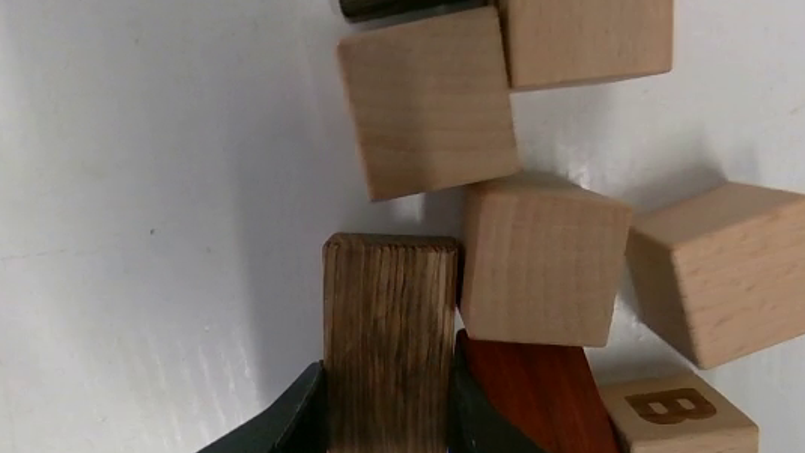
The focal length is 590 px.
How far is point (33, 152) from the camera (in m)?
0.133
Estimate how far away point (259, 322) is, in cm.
14.8
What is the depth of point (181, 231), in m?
0.140
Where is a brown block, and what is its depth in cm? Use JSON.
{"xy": [388, 351], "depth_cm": 13.4}
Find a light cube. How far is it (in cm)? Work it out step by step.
Location: (543, 262)
Endpoints: (465, 254), (623, 262)
Span in pixels = √((623 − 465)² + (262 − 254)²) = 158 px
Real span ≈ 3.1 cm
Depth = focal length × real span / span in pixels = 590 × 3.1 / 158 = 11.6 cm
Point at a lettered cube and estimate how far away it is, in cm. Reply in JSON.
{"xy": [679, 422], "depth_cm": 13.6}
